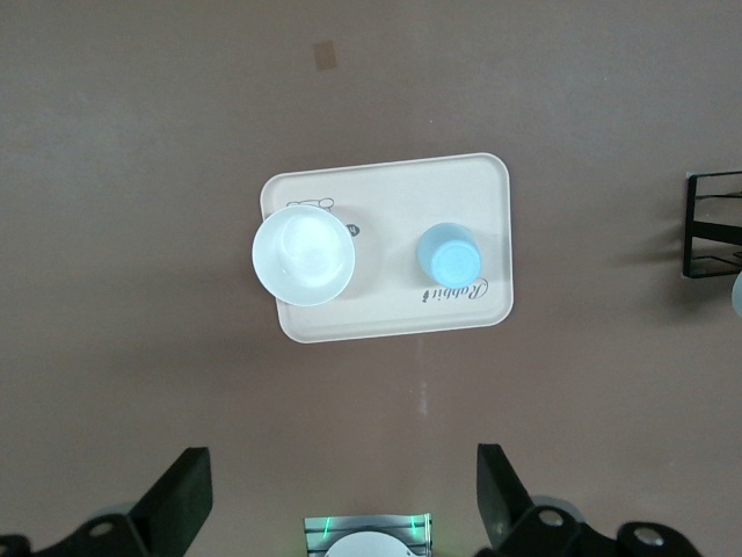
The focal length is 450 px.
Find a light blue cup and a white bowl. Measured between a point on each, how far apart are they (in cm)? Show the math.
Light blue cup: pixel (449, 258), depth ≈ 48.5 cm
White bowl: pixel (303, 246), depth ≈ 55.6 cm
Gap across the image ≈ 17.0 cm
Depth gap = 55.6 - 48.5 = 7.1 cm
Straight-line distance = sqrt(gap across the image^2 + depth gap^2) = sqrt(17.0^2 + 7.1^2) = 18.4 cm
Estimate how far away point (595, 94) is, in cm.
52.7
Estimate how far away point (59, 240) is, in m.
0.57
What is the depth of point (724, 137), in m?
0.54
